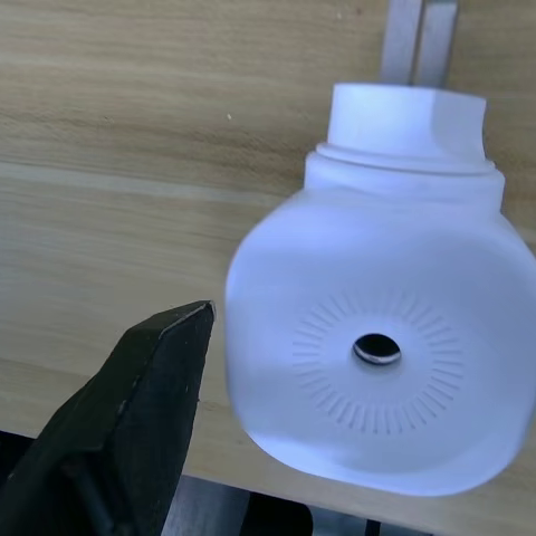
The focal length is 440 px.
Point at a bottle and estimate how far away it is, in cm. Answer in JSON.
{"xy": [391, 312], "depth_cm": 7.3}
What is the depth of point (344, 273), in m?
0.074
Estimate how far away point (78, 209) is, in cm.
12.8
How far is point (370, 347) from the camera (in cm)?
7.9
